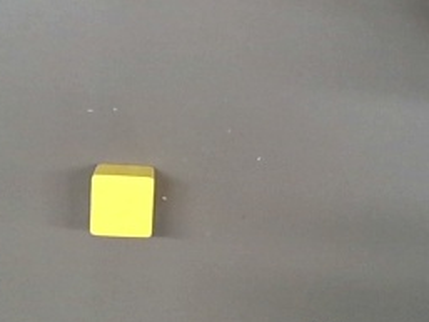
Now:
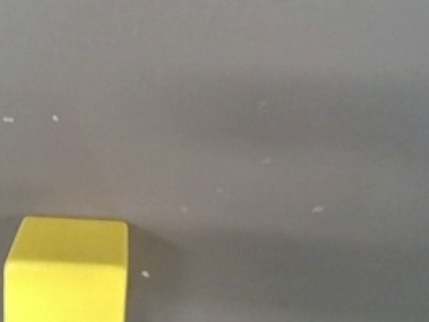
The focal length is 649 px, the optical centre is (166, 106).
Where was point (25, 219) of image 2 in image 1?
[99, 165]
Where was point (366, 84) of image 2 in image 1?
[279, 89]
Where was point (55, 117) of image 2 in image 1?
[115, 110]
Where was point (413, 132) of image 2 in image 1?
[307, 115]
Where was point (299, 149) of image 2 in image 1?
[246, 125]
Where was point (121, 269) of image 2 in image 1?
[150, 179]
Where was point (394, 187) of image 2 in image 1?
[300, 146]
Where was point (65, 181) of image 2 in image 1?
[120, 145]
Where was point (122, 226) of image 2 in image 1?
[151, 169]
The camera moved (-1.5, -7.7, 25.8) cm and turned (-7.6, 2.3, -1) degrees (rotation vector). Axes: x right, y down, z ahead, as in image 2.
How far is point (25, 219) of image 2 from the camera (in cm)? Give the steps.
Match in image 1: (99, 165)
Lens distortion: small
Corrected for the turn = (99, 165) rotated by (7.6, -2.3, 1) degrees = (72, 77)
Shift in y = 77 − 219 = -142 px
Pixels from centre = 77 − 106 = -29 px
Depth = (focal length × move down − pixels from centre × move ahead) ÷ shift = (649 × (-7.7) − (-29) × 25.8) ÷ (-142) = (-4997.3 − (-748.2)) ÷ (-142) = -4249.1 ÷ (-142) = 29.9 cm
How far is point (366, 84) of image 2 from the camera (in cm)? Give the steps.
Match in image 1: (279, 89)
Lens distortion: small
Corrected for the turn = (279, 89) rotated by (7.6, -2.3, 1) degrees = (255, 4)
Shift in x = 255 − 366 = -111 px
Pixels from centre = 255 − 166 = 89 px
Depth = (focal length × move right − pixels from centre × move ahead) ÷ shift = (649 × (-1.5) − 89 × 25.8) ÷ (-111) = (-973.5 − 2296.2) ÷ (-111) = -3269.7 ÷ (-111) = 29.5 cm
